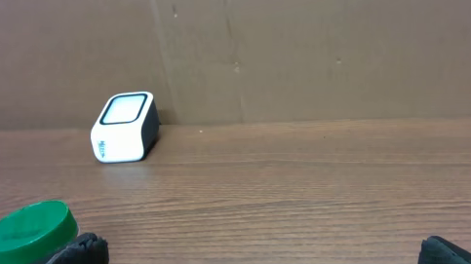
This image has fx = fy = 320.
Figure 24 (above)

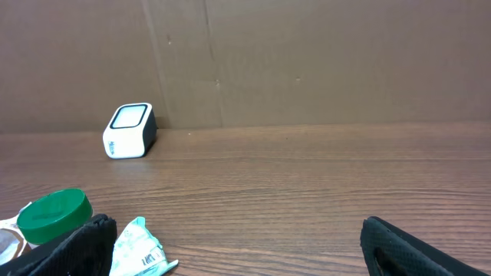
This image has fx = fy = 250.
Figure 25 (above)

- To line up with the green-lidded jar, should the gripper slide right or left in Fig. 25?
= left
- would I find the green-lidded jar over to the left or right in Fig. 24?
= left
